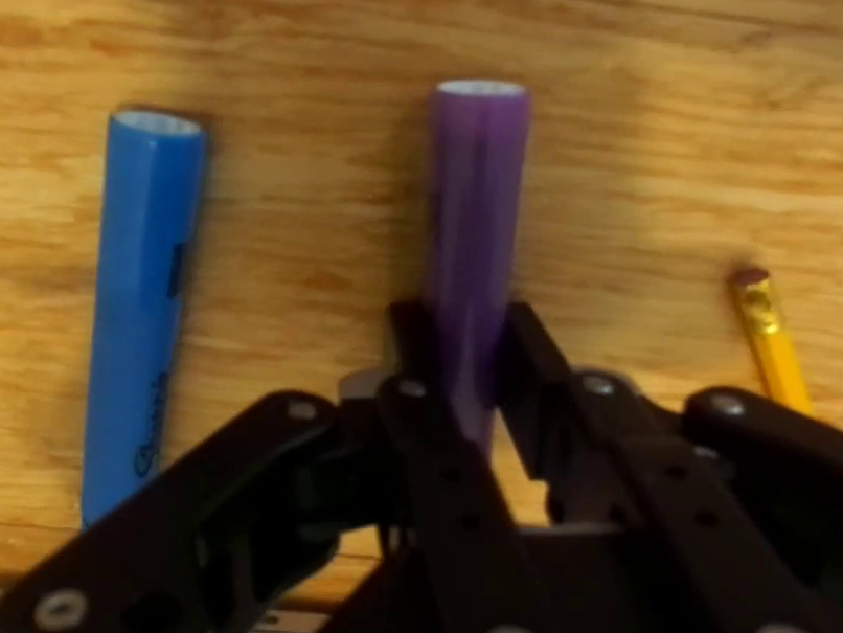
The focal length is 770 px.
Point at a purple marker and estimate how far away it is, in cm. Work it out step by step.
Pixel: (478, 185)
Opposite edges: (427, 259), (511, 267)
Size in the image = sqrt((511 - 427)**2 + (267 - 259)**2) = 84 px
True size ~ 1.7 cm
Depth = focal length * true size / size in the image = 770 * 1.7 / 84 = 15.6 cm
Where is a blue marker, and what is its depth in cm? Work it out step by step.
Pixel: (138, 311)
Opposite edges: (94, 318), (179, 324)
Size in the image = sqrt((179 - 94)**2 + (324 - 318)**2) = 85 px
True size ~ 1.7 cm
Depth = focal length * true size / size in the image = 770 * 1.7 / 85 = 15.4 cm
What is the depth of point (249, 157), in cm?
15.7
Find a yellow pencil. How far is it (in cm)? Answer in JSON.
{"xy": [776, 343], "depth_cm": 16.9}
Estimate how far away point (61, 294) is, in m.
0.167
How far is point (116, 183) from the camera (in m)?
0.142
